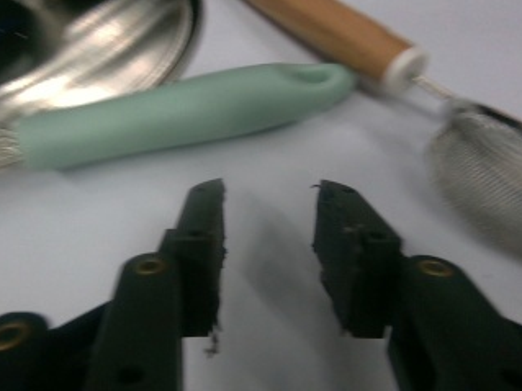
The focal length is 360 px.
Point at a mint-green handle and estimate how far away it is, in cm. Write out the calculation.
Pixel: (226, 103)
Edge pixels: (20, 145), (354, 78)
Size in pixels = √((354 - 20)² + (145 - 78)²) = 341 px
Real size ≈ 13.1 cm
Distance from the camera = focal length · real size / size in pixels = 360 · 13.1 / 341 = 13.8 cm
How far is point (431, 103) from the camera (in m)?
0.145
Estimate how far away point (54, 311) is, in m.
0.127
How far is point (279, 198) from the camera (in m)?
0.135
